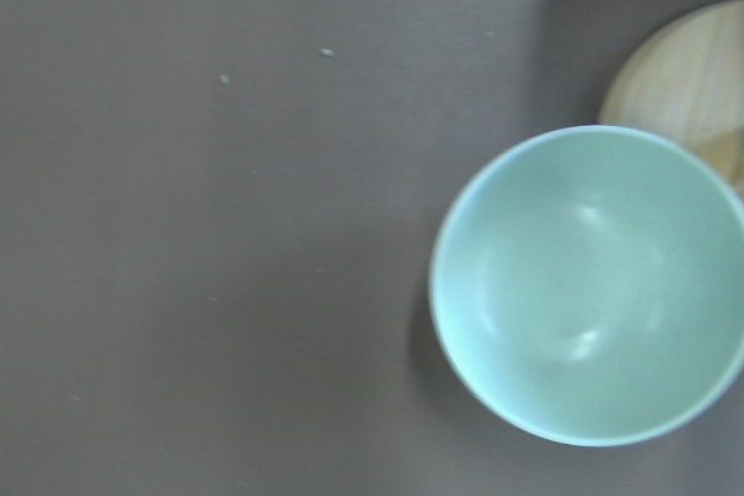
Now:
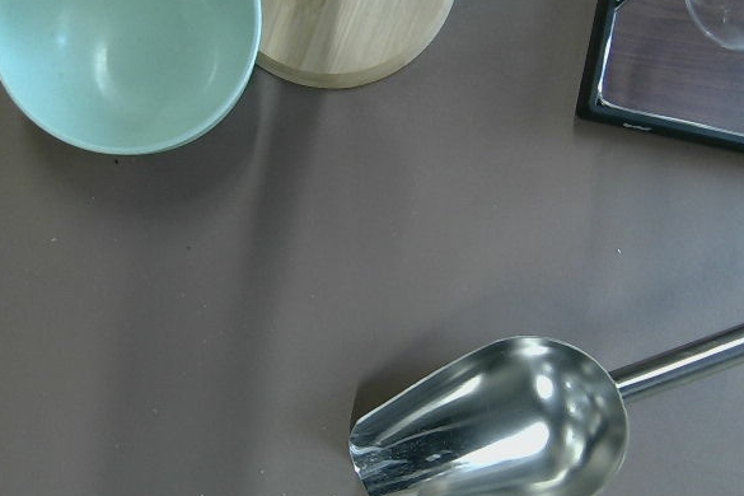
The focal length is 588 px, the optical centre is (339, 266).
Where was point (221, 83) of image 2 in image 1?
[664, 319]
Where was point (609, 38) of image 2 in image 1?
out of view
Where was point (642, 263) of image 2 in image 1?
out of view
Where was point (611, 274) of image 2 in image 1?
out of view
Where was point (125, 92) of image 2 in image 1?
[529, 327]
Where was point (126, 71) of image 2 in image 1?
[528, 304]
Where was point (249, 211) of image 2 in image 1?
[685, 451]
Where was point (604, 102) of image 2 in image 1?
out of view
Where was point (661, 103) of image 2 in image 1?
out of view
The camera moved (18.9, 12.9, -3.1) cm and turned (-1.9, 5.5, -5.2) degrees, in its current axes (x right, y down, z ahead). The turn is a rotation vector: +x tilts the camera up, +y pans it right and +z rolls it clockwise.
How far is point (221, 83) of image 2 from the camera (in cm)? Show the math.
Match in image 1: (664, 319)
Lens distortion: small
With the camera's turn undone = (664, 319) rotated by (1.9, -5.5, 5.2) degrees = (588, 323)
Shift in x = 588 − 221 = 367 px
Pixels from centre = 588 − 339 = 249 px
Depth = (focal length × move right − pixels from centre × move ahead) / shift = (588 × 18.9 − 249 × (-3.1)) / 367 = (11113.2 − (-771.9)) / 367 = 11885.1 / 367 = 32.4 cm
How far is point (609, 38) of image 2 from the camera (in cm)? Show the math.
Match in image 1: out of view, so can't triangulate
Depth by eye ≈ 34.7 cm
